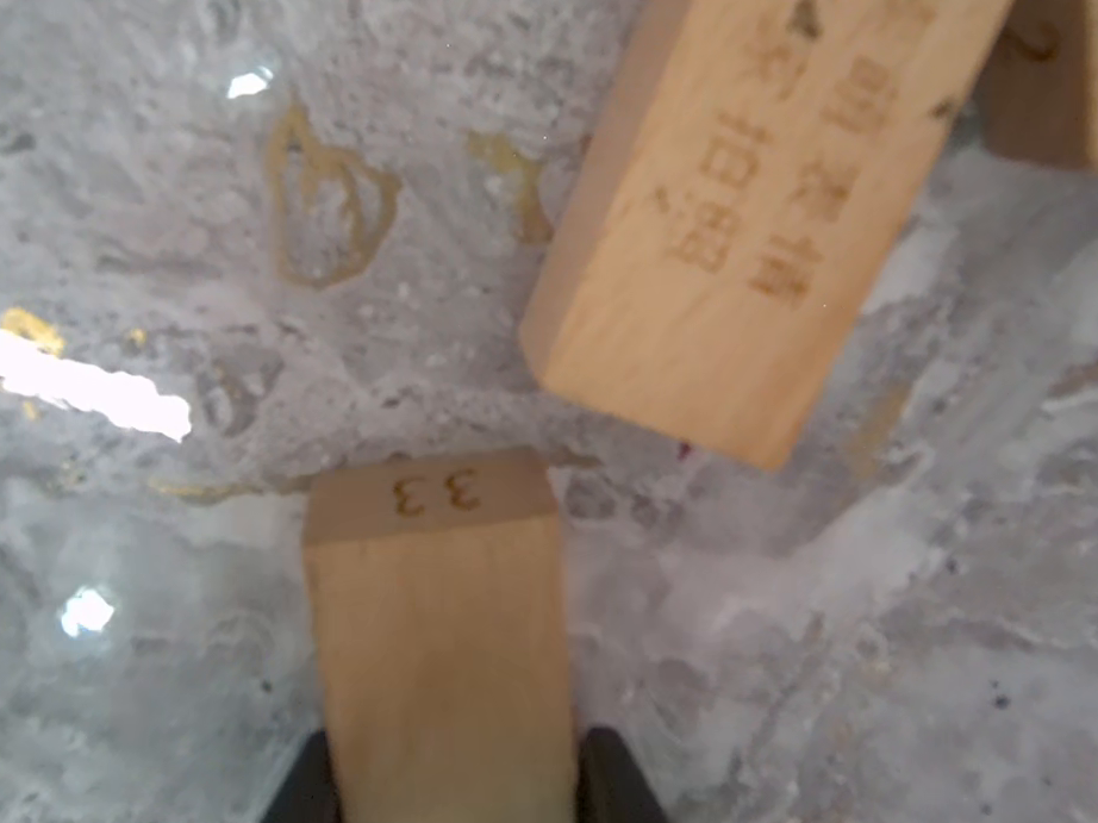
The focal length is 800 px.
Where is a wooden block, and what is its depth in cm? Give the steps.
Pixel: (434, 561)
Edges: (334, 766), (575, 748)
Apparent size = sqrt((575 - 334)^2 + (766 - 748)^2) = 242 px
Actual size ≈ 2.4 cm
Depth = focal length * actual size / apparent size = 800 * 2.4 / 242 = 7.9 cm
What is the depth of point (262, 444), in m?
0.086
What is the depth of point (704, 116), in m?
0.065
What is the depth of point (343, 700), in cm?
7.9
